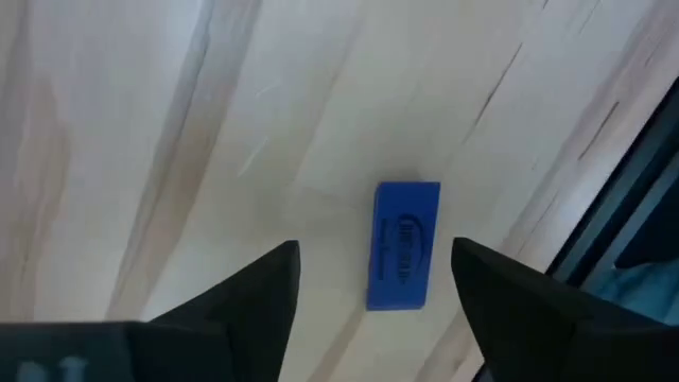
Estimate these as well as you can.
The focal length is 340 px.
> the spot at pixel <515, 332> vs the small blue block at <403, 246>, which is further away
the small blue block at <403, 246>
> What is the depth value of the spot at pixel <177, 151> (inches)? No need to be exact.
4 inches
> What distance separates the spot at pixel <325, 245> from the camera (inches)? No need to be exact.
5 inches
> What depth does the camera see the spot at pixel <389, 254> at (inches)? No need to be exact.
5 inches
> How far does the camera sit from the spot at pixel <125, 296> (inches)? No need to be exact.
5 inches
> How far off is the spot at pixel <15, 227> from whoever took this picture (inches)? No need to be exact.
5 inches
> Any idea how far the spot at pixel <515, 332> is from the spot at pixel <389, 254> (inches)? No need to be exact.
2 inches
> How far away from the viewer does the spot at pixel <340, 224> sit (inches)? No need to be exact.
5 inches
